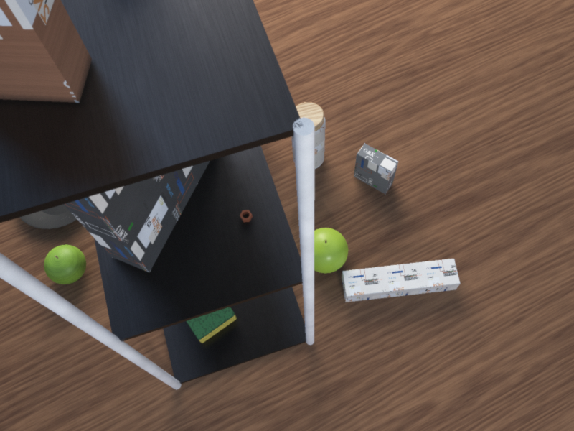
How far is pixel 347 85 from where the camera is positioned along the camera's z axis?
1161mm

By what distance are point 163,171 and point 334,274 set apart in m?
0.660

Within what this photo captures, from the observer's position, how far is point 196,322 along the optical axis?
92.6cm

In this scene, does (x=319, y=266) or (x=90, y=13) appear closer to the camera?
(x=90, y=13)

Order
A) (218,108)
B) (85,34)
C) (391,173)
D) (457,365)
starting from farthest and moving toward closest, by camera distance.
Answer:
(391,173) → (457,365) → (85,34) → (218,108)

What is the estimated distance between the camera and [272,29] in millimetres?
1233

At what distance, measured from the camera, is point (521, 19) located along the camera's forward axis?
121.4cm

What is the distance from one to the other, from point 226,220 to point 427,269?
41.5cm

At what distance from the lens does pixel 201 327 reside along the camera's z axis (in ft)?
3.026

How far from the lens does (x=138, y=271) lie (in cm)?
66.6

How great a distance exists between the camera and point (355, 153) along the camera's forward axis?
1.092 m

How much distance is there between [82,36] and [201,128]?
0.123m

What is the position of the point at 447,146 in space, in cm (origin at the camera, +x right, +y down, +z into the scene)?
(30.9, -13.2, 108.9)

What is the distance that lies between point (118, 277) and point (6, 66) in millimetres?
352

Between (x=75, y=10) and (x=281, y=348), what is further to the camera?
(x=281, y=348)

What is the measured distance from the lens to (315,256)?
3.082ft

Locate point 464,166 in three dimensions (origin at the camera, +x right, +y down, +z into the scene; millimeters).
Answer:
(336, -93, 1069)
